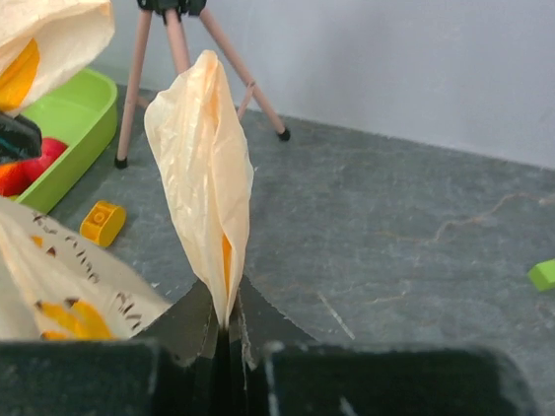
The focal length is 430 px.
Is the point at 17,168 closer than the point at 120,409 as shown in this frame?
No

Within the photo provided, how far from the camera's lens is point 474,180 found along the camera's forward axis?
634 mm

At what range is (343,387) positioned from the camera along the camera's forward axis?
32mm

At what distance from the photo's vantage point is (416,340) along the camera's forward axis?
0.50m

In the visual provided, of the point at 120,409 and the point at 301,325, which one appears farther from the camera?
the point at 301,325

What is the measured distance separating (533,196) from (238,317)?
0.64 m

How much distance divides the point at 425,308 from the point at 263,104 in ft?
1.10

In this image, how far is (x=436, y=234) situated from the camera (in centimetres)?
58.3

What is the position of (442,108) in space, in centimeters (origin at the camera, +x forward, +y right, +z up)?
(62.7, 22.8, 13.9)

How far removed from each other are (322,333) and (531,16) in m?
0.42

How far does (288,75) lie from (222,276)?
603 millimetres

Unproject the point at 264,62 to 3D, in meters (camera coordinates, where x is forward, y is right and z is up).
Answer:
(0.653, -0.021, 0.221)

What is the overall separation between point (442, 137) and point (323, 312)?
0.33 meters

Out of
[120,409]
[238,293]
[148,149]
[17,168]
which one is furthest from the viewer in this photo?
[148,149]

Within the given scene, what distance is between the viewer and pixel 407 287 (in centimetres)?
53.9

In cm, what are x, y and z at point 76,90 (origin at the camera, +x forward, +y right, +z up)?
(71.0, -35.1, 20.6)

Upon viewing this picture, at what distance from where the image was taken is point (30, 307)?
176 mm

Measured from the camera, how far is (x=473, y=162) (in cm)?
65.5

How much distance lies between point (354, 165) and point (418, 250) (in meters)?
0.16

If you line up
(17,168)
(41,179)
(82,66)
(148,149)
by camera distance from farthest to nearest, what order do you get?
(148,149), (17,168), (41,179), (82,66)

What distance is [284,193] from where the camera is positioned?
0.62 meters

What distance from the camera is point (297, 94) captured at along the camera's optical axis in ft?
2.23

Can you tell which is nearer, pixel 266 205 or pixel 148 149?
pixel 266 205
